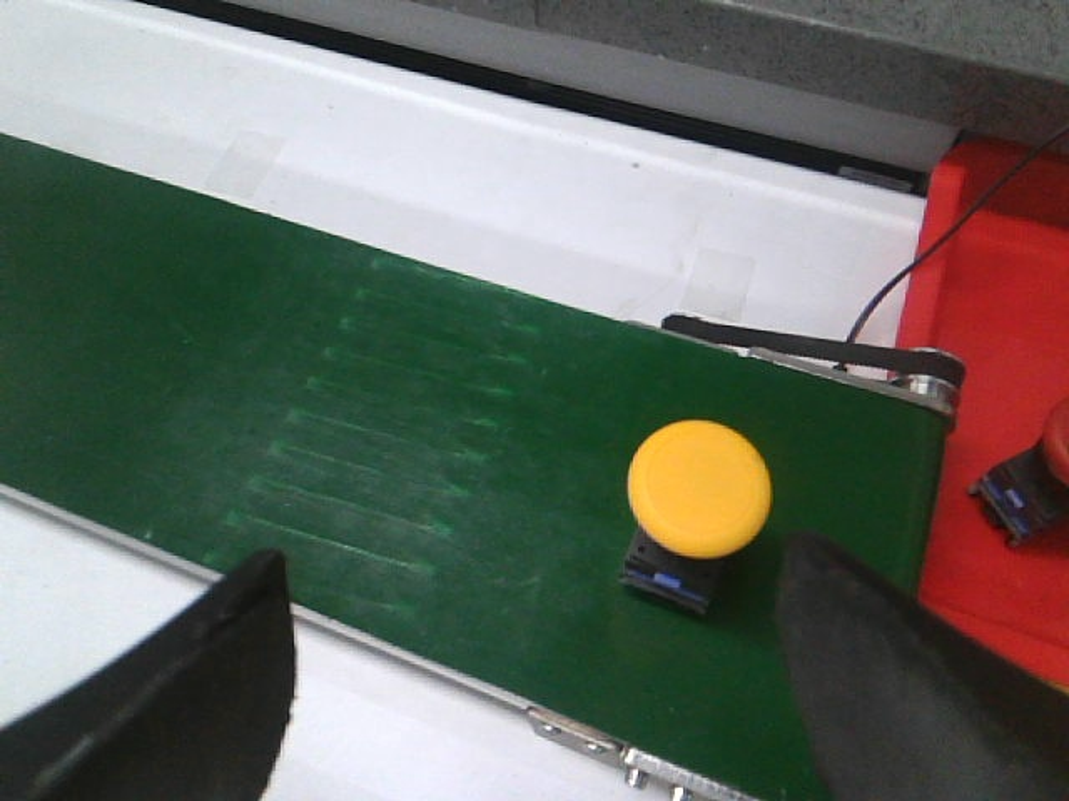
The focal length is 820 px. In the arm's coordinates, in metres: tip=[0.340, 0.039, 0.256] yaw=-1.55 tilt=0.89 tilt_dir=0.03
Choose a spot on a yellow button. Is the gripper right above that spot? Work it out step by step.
Yellow button: pixel (699, 484)
Going straight down, the gripper lands at: (563, 772)
Error right in the image ≈ 0.041 m
Error up in the image ≈ 0.061 m
Image right, in the arm's axes = (cos(yaw), sin(yaw)) = (cos(-1.55), sin(-1.55)) = (0.021, -1.000)
Image up, in the arm's axes = (-sin(yaw), cos(yaw)) = (1.000, 0.021)
Move = error right × image right + error up × image up = 0.041 × (0.021, -1.000) + 0.061 × (1.000, 0.021) = (0.062, -0.040) m
Goal = tip + move = (0.340, 0.039) + (0.062, -0.040) = (0.402, -0.001) m
Length of the move = √(0.062² + (-0.040)²) = 0.074 m
Lined up (within 0.02 m)? 0.074 ≥ 0.02, so no
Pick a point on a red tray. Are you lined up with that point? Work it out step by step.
Red tray: pixel (989, 299)
Going straight down, the gripper lands at: (563, 772)
Error right in the image ≈ 0.212 m
Error up in the image ≈ 0.203 m
Image right, in the arm's axes = (cos(yaw), sin(yaw)) = (cos(-1.55), sin(-1.55)) = (0.021, -1.000)
Image up, in the arm's axes = (-sin(yaw), cos(yaw)) = (1.000, 0.021)
Move = error right × image right + error up × image up = 0.212 × (0.021, -1.000) + 0.203 × (1.000, 0.021) = (0.207, -0.208) m
Goal = tip + move = (0.340, 0.039) + (0.207, -0.208) = (0.547, -0.169) m
Length of the move = √(0.207² + (-0.208)²) = 0.293 m
Lined up (within 0.02 m)? 0.293 ≥ 0.02, so no
